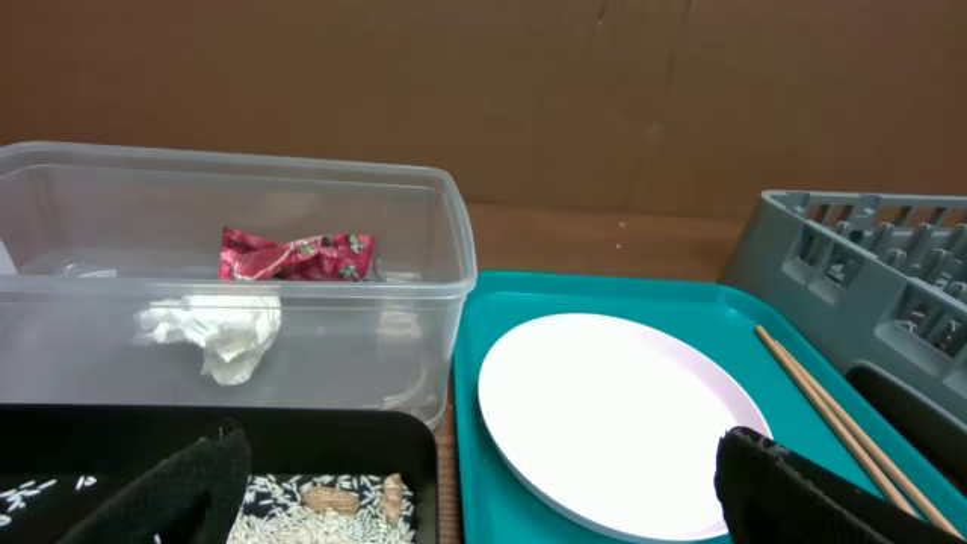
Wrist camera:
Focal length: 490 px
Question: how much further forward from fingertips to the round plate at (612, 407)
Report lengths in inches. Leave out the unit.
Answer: 7.4

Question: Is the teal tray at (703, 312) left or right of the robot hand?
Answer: right

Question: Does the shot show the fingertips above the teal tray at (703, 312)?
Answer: no

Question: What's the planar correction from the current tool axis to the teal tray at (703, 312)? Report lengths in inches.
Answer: right: 8.2 and down: 6.5

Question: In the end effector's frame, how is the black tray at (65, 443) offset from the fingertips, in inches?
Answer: left: 8.1, down: 4.3 and forward: 4.2

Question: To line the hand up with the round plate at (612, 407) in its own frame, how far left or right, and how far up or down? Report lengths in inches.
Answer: right: 3.4 and down: 6.1

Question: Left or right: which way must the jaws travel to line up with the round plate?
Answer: right

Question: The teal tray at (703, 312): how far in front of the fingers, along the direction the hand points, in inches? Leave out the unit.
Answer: 13.0

